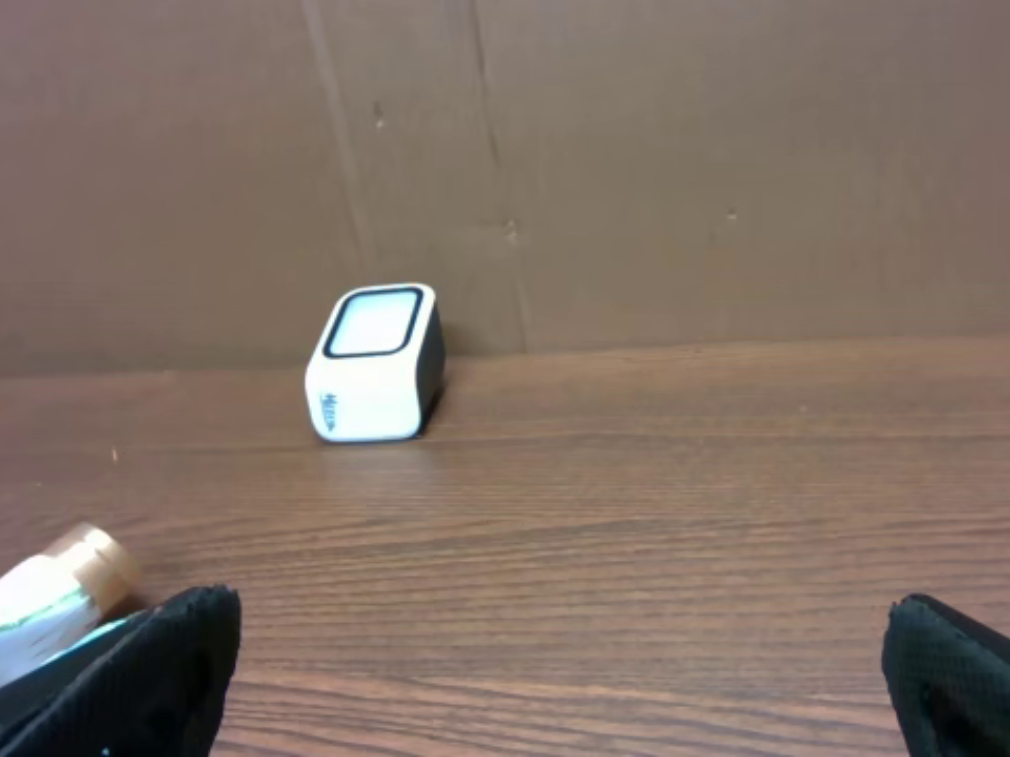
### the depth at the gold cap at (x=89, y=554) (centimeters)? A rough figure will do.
35 cm.

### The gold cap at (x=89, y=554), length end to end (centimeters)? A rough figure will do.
Looks like 4 cm.

